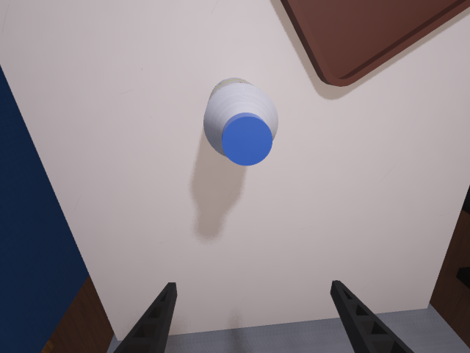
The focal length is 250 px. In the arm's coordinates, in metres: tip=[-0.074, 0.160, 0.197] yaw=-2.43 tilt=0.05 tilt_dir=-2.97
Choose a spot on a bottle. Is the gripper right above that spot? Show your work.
Bottle: at (242, 128)
Going straight down, the gripper lands at: (233, 151)
Gap right in the image ≈ -0.001 m
Gap up in the image ≈ 0.066 m
Image right, in the arm's axes = (cos(yaw), sin(yaw)) = (cos(-2.43), sin(-2.43)) = (-0.757, -0.653)
Image up, in the arm's axes = (-sin(yaw), cos(yaw)) = (0.653, -0.757)
Move = gap right × image right + gap up × image up = -0.001 × (-0.757, -0.653) + 0.066 × (0.653, -0.757) = (0.044, -0.049) m
Target = tip + move = (-0.074, 0.160) + (0.044, -0.049) = (-0.030, 0.111) m
Distance to move = √(0.044² + (-0.049)²) = 0.066 m
Lined up (within 0.02 m)? 0.066 ≥ 0.02, so no
